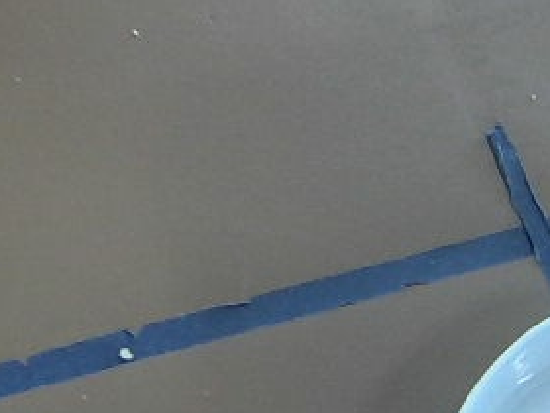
Not the pixel distance, the real one: how far is the surface at [57, 71] from the surface at [24, 250]?
A: 6.4 centimetres
B: 11.7 centimetres
A: 6.4 centimetres
Give an estimate of the distance between the surface at [230, 295] and the surface at [478, 130].
A: 5.0 centimetres
B: 46.6 centimetres
C: 10.5 centimetres
D: 22.1 centimetres
C: 10.5 centimetres
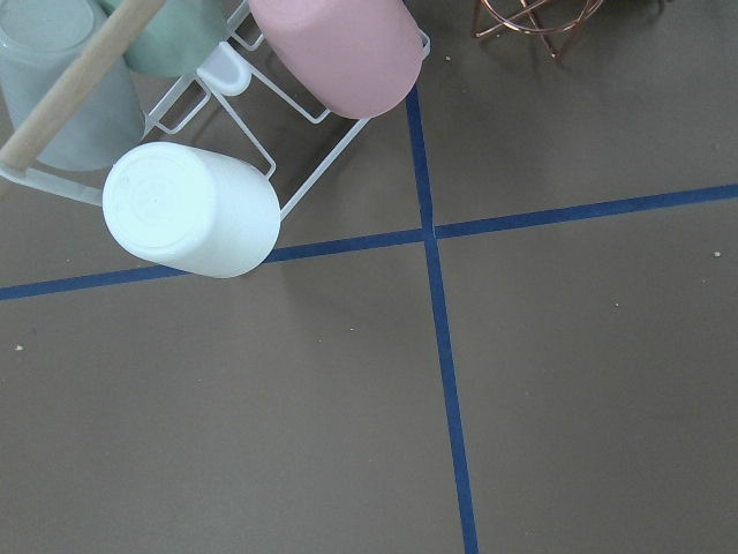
Not the pixel distance, the real one: how far is the surface at [564, 59] from the surface at [7, 246]?
A: 31.6 centimetres
B: 46.2 centimetres
B: 46.2 centimetres
Give an estimate of the distance between the surface at [392, 206] and the surface at [678, 389].
A: 12.3 centimetres
B: 48.0 centimetres
C: 95.1 centimetres
D: 24.3 centimetres
D: 24.3 centimetres
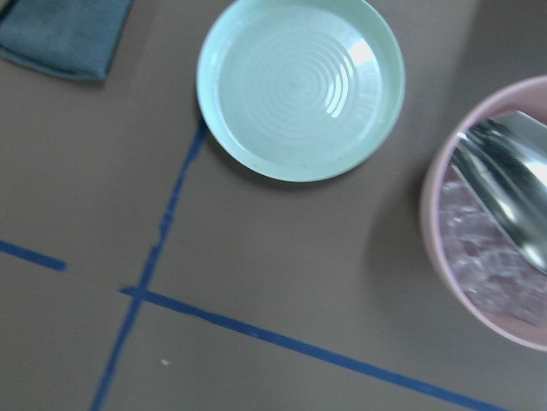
Not the pixel distance, the real one: how far is the surface at [298, 355] from the surface at [513, 19]?
A: 81.3 centimetres
B: 17.9 centimetres
C: 38.2 centimetres
C: 38.2 centimetres
Give an estimate of the distance between the surface at [327, 187] and the surface at [352, 278].
A: 41.0 centimetres
B: 19.0 centimetres
C: 8.8 centimetres
D: 4.1 centimetres
C: 8.8 centimetres
